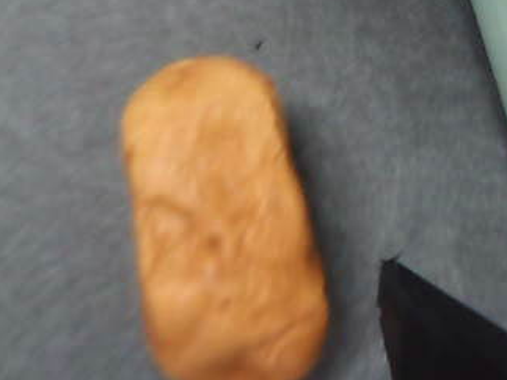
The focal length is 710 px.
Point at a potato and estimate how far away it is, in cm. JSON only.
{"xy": [222, 222], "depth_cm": 18.5}
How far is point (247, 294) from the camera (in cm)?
18.1
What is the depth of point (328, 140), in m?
0.24
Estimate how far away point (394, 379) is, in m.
0.11
